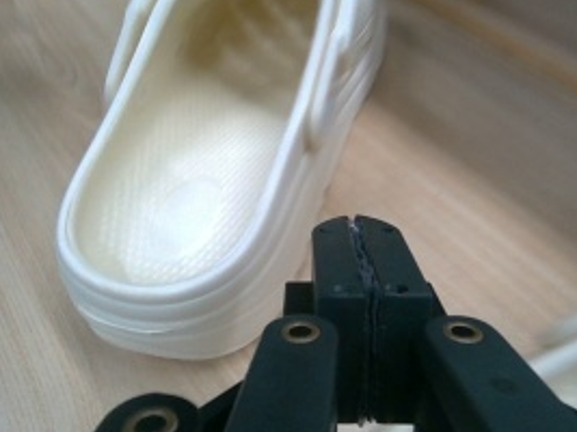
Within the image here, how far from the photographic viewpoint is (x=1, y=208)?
0.232 meters

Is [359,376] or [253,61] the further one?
[253,61]

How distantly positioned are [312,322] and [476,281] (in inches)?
5.79

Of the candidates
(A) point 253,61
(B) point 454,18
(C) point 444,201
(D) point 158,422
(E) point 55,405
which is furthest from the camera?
(B) point 454,18

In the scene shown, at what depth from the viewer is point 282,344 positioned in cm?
6.8

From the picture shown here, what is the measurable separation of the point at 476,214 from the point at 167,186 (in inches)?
5.84

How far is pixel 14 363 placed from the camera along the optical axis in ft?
0.602

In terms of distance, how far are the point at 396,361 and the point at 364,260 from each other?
21 millimetres

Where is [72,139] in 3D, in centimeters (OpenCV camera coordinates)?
(-11.6, -4.1, 26.0)

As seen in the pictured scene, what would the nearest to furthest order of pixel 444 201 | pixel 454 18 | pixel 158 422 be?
pixel 158 422 → pixel 444 201 → pixel 454 18

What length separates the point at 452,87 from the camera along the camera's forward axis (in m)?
0.278

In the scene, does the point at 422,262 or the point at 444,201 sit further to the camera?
the point at 444,201

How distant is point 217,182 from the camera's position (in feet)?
0.757

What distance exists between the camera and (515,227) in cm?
21.4

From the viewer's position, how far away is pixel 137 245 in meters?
0.207

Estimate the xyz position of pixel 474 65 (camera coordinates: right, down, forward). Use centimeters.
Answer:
(11.7, -9.5, 29.1)

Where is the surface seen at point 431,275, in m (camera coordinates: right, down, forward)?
(0.062, 0.026, 0.200)

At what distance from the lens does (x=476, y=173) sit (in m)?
0.236

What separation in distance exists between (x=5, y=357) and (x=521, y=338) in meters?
0.203

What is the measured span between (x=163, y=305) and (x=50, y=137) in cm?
14.9

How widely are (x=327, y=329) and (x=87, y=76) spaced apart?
276 mm

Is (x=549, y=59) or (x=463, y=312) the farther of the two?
(x=549, y=59)

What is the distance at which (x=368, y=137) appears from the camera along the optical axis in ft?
0.834
